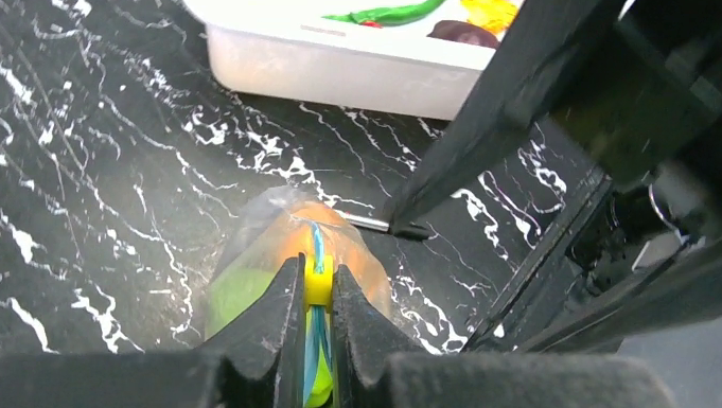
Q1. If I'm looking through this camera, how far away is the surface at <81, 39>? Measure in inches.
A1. 17 inches

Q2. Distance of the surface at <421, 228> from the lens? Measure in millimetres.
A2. 474 millimetres

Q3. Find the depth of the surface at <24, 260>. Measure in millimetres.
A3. 352 millimetres

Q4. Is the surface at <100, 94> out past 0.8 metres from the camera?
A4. No

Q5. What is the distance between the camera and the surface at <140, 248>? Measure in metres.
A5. 0.38 metres

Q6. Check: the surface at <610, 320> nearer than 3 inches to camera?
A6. No

